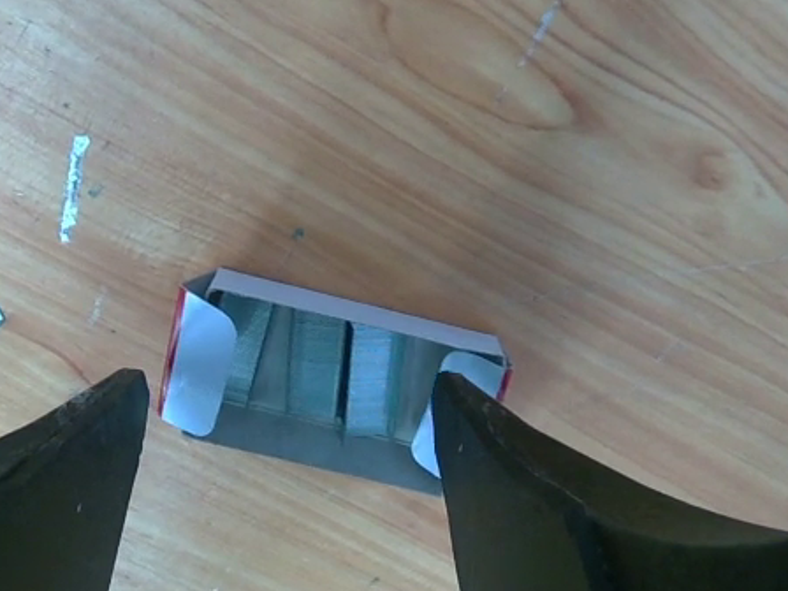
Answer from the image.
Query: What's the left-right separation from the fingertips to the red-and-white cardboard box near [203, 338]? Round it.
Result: Left by 0.02 metres.
